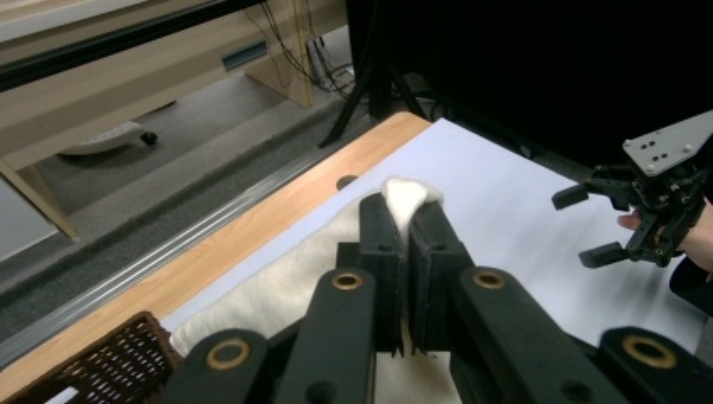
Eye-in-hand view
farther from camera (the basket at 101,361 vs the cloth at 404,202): basket
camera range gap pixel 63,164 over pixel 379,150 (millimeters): 914
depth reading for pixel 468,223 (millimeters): 561
